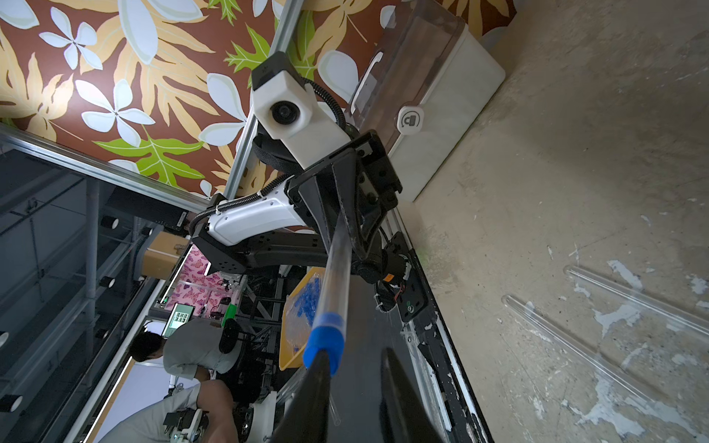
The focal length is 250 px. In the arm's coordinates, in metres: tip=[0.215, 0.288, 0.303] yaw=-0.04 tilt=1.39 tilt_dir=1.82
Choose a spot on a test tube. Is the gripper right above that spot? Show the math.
Test tube: pixel (328, 333)
Spot straight below the gripper: (652, 430)
Offset right in the picture ≈ -0.003 m
Offset up in the picture ≈ 0.010 m
Picture right, in the arm's axes = (cos(yaw), sin(yaw)) = (cos(-0.04), sin(-0.04)) = (0.999, -0.040)
Picture up, in the arm's axes = (-sin(yaw), cos(yaw)) = (0.040, 0.999)
Move = offset right × picture right + offset up × picture up = -0.003 × (0.999, -0.040) + 0.010 × (0.040, 0.999) = (-0.003, 0.010) m
Goal = tip + move = (0.215, 0.288) + (-0.003, 0.010) = (0.212, 0.298) m
Distance to move = √((-0.003)² + 0.010²) = 0.010 m
Lined up (within 0.02 m)? 0.010 < 0.02, so yes
